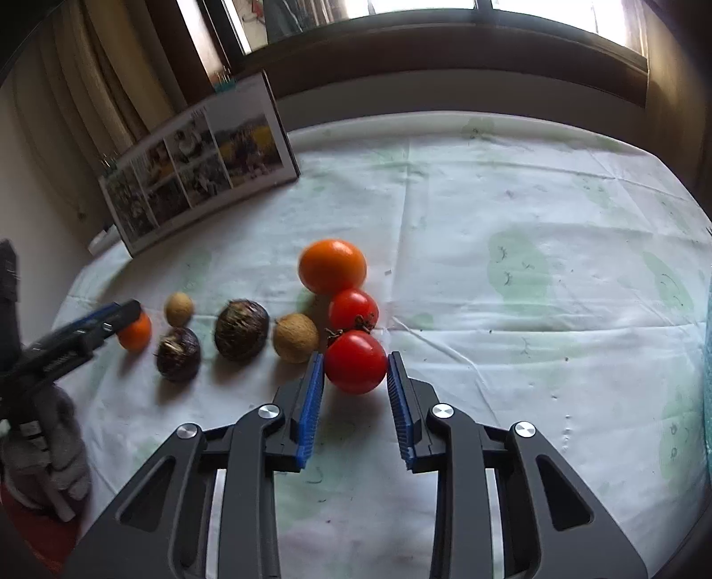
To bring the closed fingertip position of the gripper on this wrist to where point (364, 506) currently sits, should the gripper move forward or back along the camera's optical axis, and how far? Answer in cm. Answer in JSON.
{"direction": "back", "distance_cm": 3.5}

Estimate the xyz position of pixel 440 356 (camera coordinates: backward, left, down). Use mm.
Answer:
(-131, -44, 32)

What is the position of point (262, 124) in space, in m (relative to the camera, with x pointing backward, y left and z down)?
(-0.254, 0.101, -0.189)

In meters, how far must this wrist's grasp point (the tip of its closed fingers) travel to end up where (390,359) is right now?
0.021

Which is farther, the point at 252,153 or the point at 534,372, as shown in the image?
the point at 252,153

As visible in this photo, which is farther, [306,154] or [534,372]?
[306,154]

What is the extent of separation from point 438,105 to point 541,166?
39.7 cm

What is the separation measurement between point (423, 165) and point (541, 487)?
27.1cm

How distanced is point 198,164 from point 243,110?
0.085 m

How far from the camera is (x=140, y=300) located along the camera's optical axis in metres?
0.237

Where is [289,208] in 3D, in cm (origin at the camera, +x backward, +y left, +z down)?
(-25.4, 6.2, -8.2)

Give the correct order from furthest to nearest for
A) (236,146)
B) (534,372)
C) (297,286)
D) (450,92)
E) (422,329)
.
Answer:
(450,92)
(236,146)
(297,286)
(422,329)
(534,372)

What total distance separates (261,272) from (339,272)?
0.084 m

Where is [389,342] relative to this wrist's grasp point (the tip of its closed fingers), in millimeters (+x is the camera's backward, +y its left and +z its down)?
(-14, -18, -10)

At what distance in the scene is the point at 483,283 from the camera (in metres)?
0.150

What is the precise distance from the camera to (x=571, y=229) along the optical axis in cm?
15.6

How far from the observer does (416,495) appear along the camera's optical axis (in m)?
0.092

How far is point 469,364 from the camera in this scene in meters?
0.124

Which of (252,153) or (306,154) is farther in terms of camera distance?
(306,154)

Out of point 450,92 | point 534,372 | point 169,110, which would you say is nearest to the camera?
point 534,372

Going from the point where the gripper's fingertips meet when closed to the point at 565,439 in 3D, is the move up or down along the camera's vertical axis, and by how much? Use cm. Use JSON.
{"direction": "down", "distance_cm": 3.2}

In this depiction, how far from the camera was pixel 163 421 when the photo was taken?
140 millimetres

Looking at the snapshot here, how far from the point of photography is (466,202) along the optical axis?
198mm

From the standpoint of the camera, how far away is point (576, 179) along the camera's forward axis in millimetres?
188

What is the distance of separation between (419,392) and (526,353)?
0.070 meters

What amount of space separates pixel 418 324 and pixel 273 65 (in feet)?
2.267

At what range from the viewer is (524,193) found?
0.191 metres
